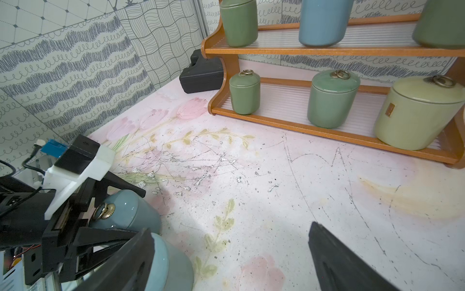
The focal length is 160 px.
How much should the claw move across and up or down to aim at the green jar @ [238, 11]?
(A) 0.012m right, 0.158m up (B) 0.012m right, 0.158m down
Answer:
(A)
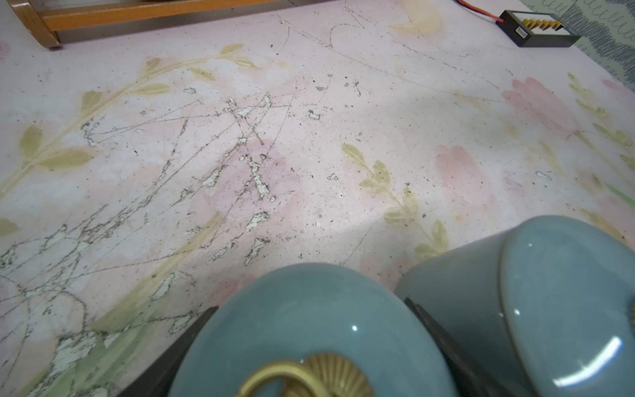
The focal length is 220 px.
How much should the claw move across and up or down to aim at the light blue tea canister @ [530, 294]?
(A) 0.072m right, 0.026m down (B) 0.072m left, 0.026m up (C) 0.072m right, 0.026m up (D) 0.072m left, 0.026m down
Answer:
(C)
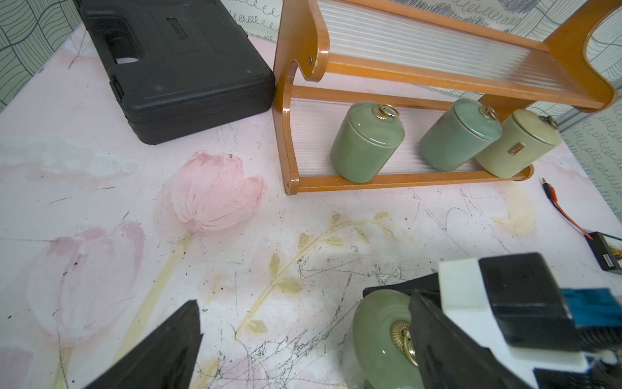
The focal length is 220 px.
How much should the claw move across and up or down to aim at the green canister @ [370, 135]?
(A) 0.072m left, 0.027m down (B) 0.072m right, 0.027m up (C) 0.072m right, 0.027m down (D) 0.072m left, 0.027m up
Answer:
(B)
